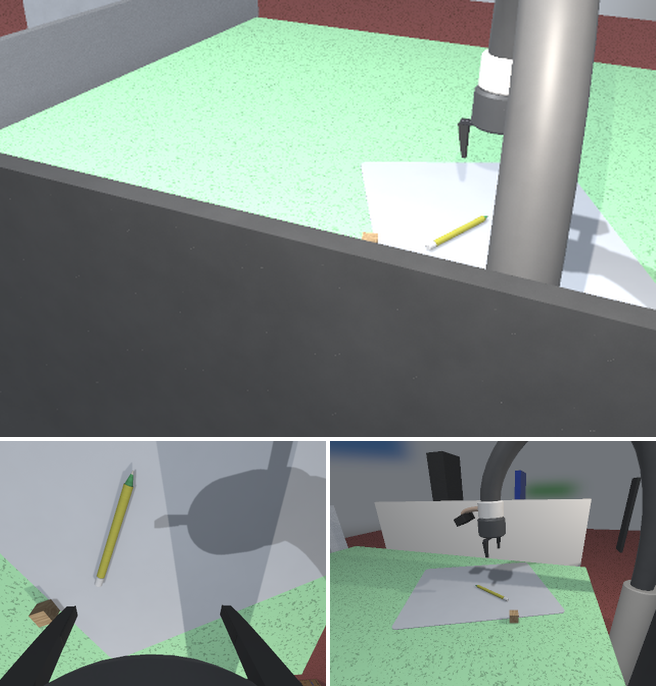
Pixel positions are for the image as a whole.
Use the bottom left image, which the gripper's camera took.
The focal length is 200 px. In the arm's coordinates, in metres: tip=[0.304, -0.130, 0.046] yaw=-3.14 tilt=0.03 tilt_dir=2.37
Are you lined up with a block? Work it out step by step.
Block: at (44, 613)
Going straight down, the gripper lands at: (147, 532)
Error right in the picture ≈ -0.125 m
Error up in the picture ≈ -0.095 m
Picture right, in the arm's axes = (cos(yaw), sin(yaw)) = (cos(-3.14), sin(-3.14)) = (-1.000, -0.002)
Picture up, in the arm's axes = (-sin(yaw), cos(yaw)) = (0.002, -1.000)
Move = error right * picture right + error up * picture up = -0.125 * (-1.000, -0.002) + (-0.095) * (0.002, -1.000) = (0.125, 0.095) m
Target = tip + move = (0.304, -0.130) + (0.125, 0.095) = (0.429, -0.035) m
Length of the move = sqrt(0.125^2 + 0.095^2) = 0.157 m
Lined up (within 0.02 m)? 0.157 >= 0.02, so no
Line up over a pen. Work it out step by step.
Pen: at (115, 529)
Going straight down, the gripper lands at: (147, 532)
Error right in the picture ≈ -0.033 m
Error up in the picture ≈ 0.008 m
Picture right, in the arm's axes = (cos(yaw), sin(yaw)) = (cos(-3.14), sin(-3.14)) = (-1.000, -0.002)
Picture up, in the arm's axes = (-sin(yaw), cos(yaw)) = (0.002, -1.000)
Move = error right * picture right + error up * picture up = -0.033 * (-1.000, -0.002) + 0.008 * (0.002, -1.000) = (0.033, -0.008) m
Target = tip + move = (0.304, -0.130) + (0.033, -0.008) = (0.337, -0.138) m
Length of the move = sqrt(0.033^2 + (-0.008)^2) = 0.034 m
Lined up before moving (within 0.02 m)? 0.034 >= 0.02, so no
